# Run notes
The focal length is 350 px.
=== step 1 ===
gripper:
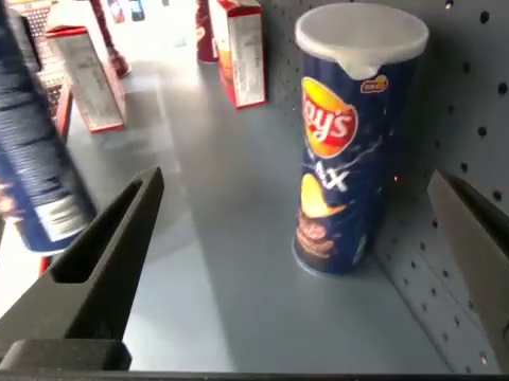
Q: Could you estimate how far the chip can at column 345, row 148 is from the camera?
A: Maybe 23.9 centimetres.
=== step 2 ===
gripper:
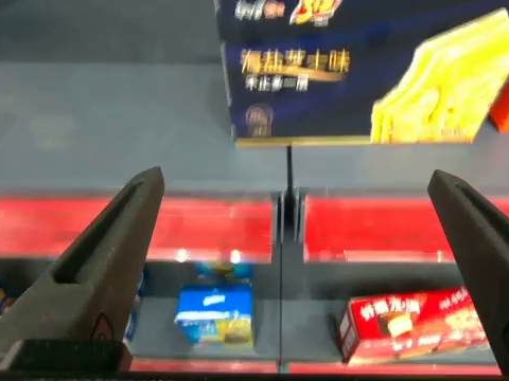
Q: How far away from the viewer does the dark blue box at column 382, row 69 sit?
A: 19.1 centimetres.
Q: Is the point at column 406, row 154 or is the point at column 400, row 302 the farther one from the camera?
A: The point at column 400, row 302, by depth.
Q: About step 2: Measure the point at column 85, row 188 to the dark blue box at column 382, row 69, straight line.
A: The distance is about 19.1 centimetres.
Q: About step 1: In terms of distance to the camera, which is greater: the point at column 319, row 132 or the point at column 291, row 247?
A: The point at column 291, row 247.
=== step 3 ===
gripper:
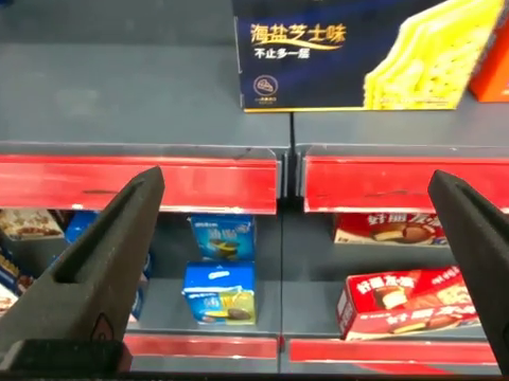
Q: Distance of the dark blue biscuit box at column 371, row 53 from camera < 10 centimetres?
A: no
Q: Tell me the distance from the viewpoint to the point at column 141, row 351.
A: Close to 57.6 centimetres.
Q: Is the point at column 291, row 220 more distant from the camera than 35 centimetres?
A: yes
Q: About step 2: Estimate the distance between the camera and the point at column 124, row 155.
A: It's 23.8 centimetres away.
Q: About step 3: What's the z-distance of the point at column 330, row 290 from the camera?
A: Its depth is about 59.0 centimetres.
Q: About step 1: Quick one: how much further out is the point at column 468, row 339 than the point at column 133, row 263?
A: By about 15.0 centimetres.
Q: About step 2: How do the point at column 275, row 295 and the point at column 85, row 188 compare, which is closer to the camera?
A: Pretty sure it's the point at column 85, row 188.
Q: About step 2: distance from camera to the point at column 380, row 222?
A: Depth: 20.9 centimetres.
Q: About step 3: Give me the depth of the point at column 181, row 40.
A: Estimated at 33.8 centimetres.
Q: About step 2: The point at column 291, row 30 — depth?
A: Approximately 17.6 centimetres.
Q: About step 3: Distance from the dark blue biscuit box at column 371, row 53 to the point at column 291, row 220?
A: I'd say 47.2 centimetres.
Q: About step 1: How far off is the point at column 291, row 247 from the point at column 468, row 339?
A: Looks like 16.0 centimetres.
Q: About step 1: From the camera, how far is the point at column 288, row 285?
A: Somewhere near 30.6 centimetres.
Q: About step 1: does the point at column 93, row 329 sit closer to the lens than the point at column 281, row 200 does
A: yes
